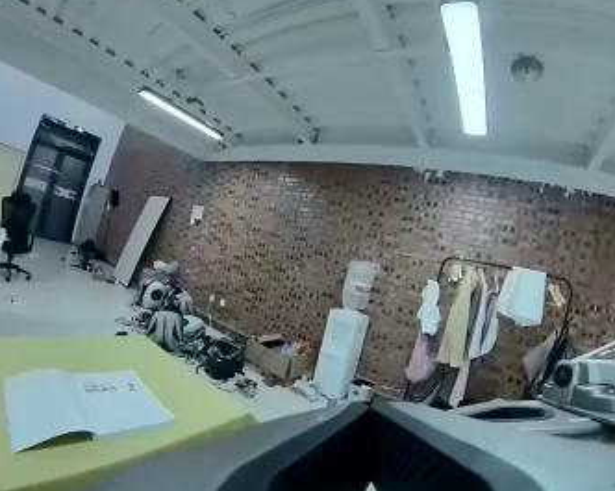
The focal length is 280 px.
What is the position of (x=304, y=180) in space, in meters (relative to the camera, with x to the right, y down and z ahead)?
(-0.045, -0.813, 3.514)

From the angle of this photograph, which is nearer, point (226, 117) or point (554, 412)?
point (554, 412)

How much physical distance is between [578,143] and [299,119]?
3.043 metres

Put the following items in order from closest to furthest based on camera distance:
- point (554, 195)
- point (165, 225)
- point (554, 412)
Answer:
point (554, 412)
point (554, 195)
point (165, 225)

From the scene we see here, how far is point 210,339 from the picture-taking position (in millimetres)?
2827

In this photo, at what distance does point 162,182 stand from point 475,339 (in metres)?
5.909

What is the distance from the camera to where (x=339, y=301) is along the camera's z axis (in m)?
2.895

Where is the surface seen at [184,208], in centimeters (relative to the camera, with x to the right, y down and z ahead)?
(-212.8, -64.9, 480.4)

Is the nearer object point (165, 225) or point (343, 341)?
point (343, 341)

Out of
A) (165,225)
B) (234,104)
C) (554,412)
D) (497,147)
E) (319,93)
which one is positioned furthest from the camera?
(165,225)

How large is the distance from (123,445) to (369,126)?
11.242 feet

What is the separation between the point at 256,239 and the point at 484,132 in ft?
9.399

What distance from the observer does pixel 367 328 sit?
266.1 centimetres

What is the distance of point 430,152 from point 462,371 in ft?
7.044

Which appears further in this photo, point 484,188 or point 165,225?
point 165,225

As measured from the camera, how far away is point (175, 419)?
1.849 ft

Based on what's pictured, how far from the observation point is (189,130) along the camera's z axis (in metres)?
4.360

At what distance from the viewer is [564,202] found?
1872 millimetres

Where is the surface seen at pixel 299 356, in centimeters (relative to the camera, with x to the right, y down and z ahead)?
(-10.1, 105.6, 257.0)

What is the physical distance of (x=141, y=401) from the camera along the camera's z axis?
1.939 feet

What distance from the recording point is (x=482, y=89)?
1416mm

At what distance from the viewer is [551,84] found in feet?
4.744

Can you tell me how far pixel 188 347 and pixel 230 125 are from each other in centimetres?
321.3
